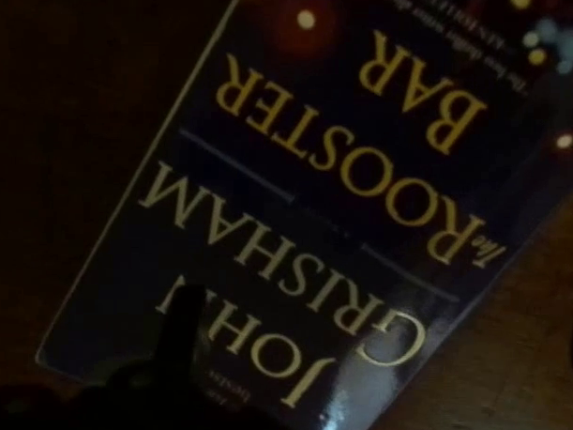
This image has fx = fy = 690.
[request] is the camera less than 10 cm away from the spot at column 12, row 100
[reply] No.
[request] So which is further, the spot at column 437, row 401 or the spot at column 216, row 46?
[reply] spot at column 437, row 401
[request] What depth would a depth sensor at the camera report for the spot at column 453, row 246, in cm?
[reply] 19.8
[request] Who is nearer to the camera, the spot at column 84, row 186 or the spot at column 512, row 139?
[reply] spot at column 512, row 139
[request] What is the distance between the camera and the spot at column 173, row 235, in cm?
[reply] 20.1
